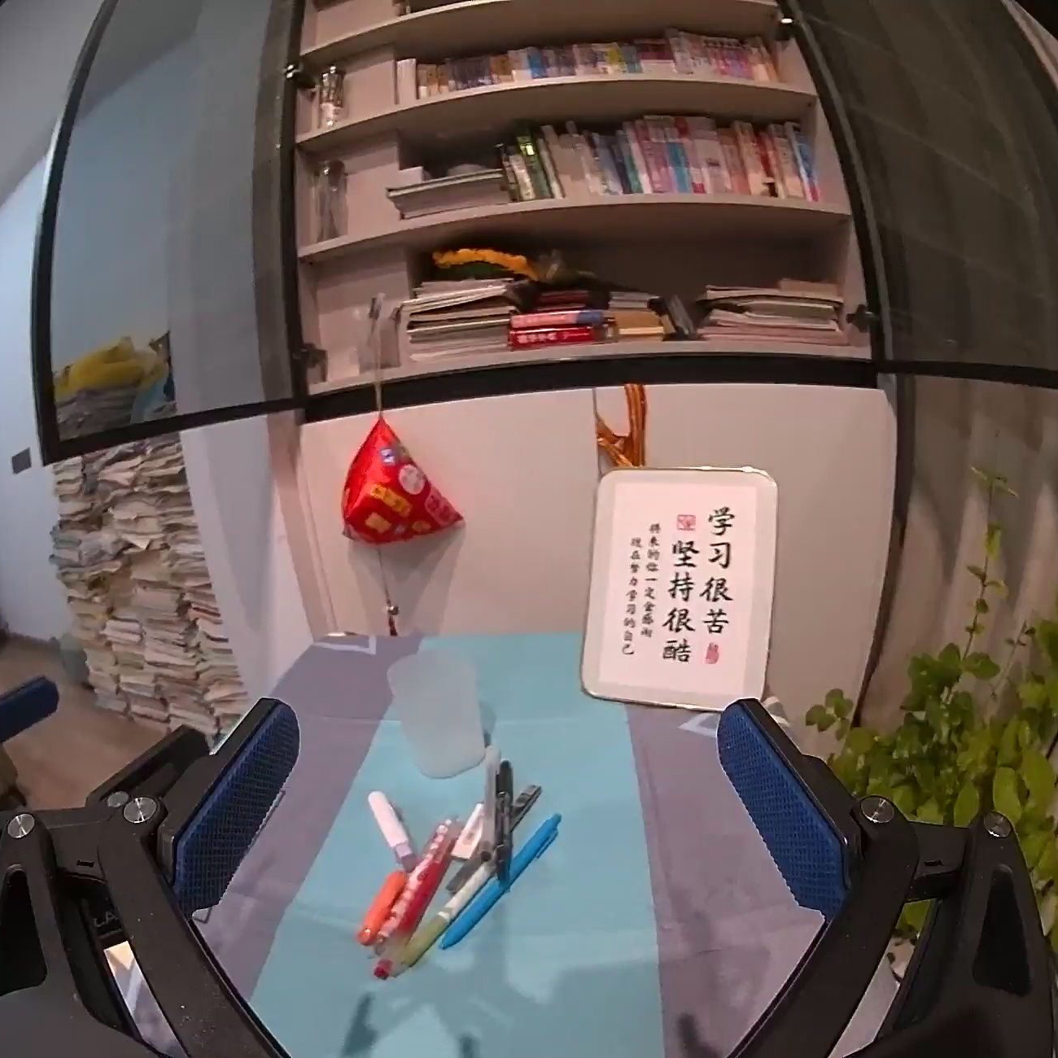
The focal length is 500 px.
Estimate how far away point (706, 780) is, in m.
0.369
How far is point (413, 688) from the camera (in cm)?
39.8
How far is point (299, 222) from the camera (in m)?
0.731
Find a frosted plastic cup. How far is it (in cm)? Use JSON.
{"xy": [434, 684], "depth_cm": 40.2}
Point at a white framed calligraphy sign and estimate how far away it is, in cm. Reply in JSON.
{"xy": [683, 548], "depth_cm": 48.3}
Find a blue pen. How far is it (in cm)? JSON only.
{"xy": [547, 832], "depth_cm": 33.4}
